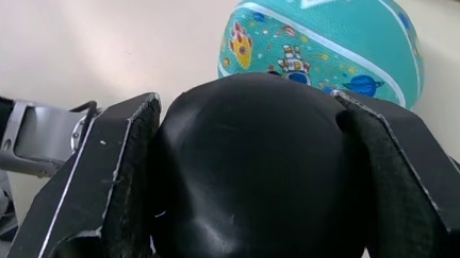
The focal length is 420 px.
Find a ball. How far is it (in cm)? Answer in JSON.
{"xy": [323, 29], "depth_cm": 29.7}
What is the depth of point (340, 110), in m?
0.088
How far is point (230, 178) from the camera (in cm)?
7.3
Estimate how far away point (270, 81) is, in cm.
9.2
